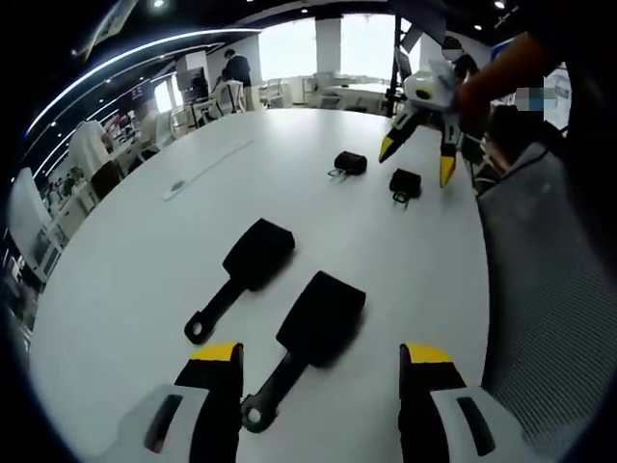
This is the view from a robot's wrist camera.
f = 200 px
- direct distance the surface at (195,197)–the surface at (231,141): 309 millimetres.
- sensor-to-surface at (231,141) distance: 536 millimetres.
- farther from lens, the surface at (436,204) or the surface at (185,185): The surface at (185,185).
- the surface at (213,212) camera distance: 297 millimetres.
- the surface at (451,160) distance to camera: 246 millimetres.
